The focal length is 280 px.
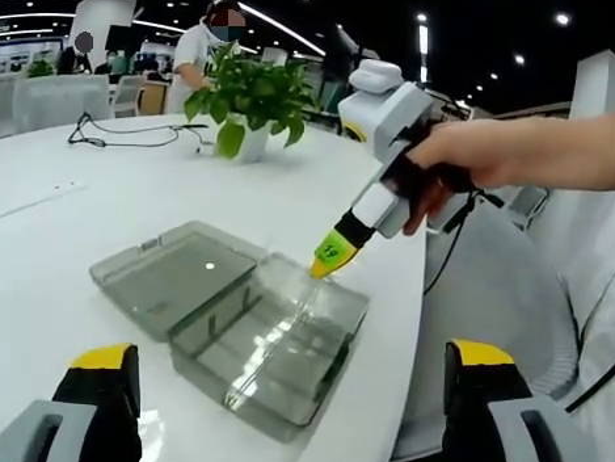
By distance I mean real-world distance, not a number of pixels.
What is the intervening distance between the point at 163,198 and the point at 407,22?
4740 millimetres

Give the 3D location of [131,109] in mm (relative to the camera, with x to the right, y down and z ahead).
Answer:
(-1804, -1263, 2238)

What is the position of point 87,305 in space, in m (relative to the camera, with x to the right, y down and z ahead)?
(-0.209, 0.073, 0.195)

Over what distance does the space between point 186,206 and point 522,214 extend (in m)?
2.61

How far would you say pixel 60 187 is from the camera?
1.113 feet

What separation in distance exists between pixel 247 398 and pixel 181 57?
1571 millimetres

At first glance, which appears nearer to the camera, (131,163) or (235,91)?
(131,163)

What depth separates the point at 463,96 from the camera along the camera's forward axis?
475.4 cm

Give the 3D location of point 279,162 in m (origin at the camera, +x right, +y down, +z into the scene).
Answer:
(-0.081, -0.205, 0.800)

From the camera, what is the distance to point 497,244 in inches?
13.15

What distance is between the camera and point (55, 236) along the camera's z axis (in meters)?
0.25

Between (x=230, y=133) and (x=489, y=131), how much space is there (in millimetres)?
561

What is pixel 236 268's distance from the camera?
0.927ft

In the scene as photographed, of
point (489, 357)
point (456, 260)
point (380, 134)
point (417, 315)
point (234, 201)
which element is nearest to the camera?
point (489, 357)

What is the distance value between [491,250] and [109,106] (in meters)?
1.30

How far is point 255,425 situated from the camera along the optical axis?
165mm

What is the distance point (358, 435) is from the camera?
176 mm

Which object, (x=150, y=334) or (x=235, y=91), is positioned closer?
(x=150, y=334)

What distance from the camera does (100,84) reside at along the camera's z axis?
76.9 cm

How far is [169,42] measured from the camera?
3856 millimetres

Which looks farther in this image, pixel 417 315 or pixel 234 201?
pixel 234 201

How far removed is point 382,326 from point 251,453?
208mm

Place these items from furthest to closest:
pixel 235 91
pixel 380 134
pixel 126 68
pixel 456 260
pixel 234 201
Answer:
pixel 126 68 → pixel 235 91 → pixel 234 201 → pixel 456 260 → pixel 380 134
